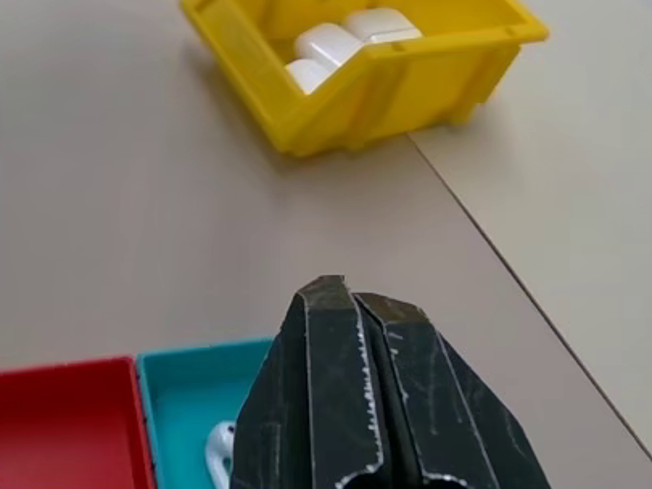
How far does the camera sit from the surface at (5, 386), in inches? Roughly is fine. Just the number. 8
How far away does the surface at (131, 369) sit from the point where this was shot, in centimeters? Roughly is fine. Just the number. 22
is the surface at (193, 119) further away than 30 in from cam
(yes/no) no
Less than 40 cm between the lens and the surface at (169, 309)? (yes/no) yes
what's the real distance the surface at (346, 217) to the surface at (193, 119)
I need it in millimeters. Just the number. 98
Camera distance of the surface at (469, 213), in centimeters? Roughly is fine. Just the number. 37
